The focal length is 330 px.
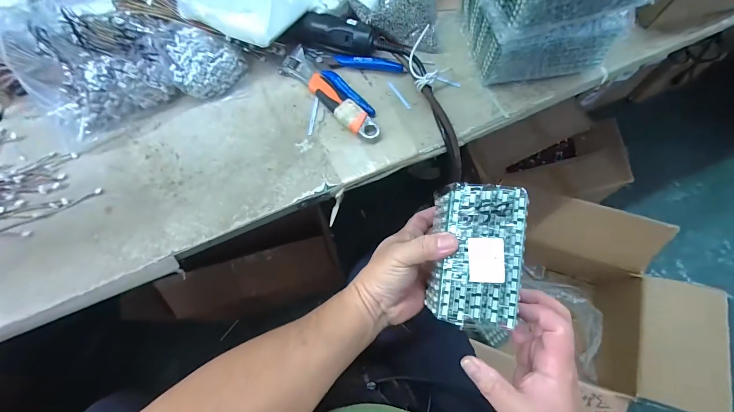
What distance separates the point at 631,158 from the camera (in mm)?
1353

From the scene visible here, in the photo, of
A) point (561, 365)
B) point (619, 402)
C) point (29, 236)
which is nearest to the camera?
point (561, 365)

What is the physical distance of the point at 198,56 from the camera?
38.7 centimetres

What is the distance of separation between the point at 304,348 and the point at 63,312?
27.0 centimetres

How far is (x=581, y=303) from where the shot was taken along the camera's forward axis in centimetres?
92.1

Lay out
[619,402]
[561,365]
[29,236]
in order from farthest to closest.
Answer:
[619,402]
[29,236]
[561,365]

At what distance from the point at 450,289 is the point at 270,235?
0.610 meters

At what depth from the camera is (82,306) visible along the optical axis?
349 mm

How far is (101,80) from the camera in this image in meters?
0.357

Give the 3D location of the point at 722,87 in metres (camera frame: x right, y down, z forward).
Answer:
(1.266, -0.424, 1.164)

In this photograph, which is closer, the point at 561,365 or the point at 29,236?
the point at 561,365

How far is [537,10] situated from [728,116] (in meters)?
1.451

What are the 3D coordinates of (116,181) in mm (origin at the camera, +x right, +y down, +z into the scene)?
(-295, -28, 385)

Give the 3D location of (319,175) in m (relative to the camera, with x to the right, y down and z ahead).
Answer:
(-0.055, -0.035, 0.383)

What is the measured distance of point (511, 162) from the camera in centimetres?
93.4

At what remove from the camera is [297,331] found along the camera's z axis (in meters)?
0.296

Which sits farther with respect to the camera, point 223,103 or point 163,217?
point 223,103

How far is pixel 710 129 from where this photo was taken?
1.222 meters

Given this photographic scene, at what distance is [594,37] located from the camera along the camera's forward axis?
37.3 centimetres

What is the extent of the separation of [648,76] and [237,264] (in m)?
1.504

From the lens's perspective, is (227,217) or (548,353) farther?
(227,217)

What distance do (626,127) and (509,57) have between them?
1297 millimetres

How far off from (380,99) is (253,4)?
176mm
